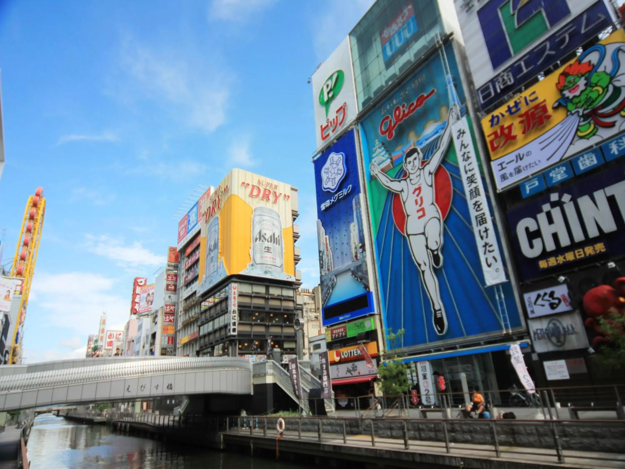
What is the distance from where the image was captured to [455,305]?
3125cm

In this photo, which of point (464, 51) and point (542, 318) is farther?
point (464, 51)

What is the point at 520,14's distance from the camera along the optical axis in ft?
96.4

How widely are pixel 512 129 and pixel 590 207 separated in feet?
25.3

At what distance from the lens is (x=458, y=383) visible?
30203 millimetres

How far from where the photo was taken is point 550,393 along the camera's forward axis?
22609mm

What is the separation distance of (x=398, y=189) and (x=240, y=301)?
134ft

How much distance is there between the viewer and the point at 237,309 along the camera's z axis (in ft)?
221

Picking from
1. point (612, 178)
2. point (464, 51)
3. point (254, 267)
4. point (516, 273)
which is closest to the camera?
point (612, 178)

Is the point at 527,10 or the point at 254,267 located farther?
the point at 254,267

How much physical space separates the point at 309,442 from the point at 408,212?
2152cm

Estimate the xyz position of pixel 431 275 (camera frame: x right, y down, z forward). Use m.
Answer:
(9.96, 3.46, 33.28)

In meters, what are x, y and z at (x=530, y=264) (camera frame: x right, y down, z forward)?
(14.16, 1.92, 25.78)

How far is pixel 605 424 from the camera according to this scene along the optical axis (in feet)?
40.3

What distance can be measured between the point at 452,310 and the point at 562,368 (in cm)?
912

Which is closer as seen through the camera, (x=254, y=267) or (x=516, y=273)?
(x=516, y=273)

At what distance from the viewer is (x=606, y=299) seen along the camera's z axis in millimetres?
21500

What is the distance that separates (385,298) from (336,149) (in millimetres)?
19615

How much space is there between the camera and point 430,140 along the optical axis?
3509cm

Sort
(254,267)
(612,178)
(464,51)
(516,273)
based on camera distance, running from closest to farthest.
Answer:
1. (612,178)
2. (516,273)
3. (464,51)
4. (254,267)

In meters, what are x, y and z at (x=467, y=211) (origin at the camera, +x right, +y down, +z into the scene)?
(12.11, -1.77, 31.12)

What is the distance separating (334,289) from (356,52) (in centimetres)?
2840

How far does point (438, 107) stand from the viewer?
35.0 metres
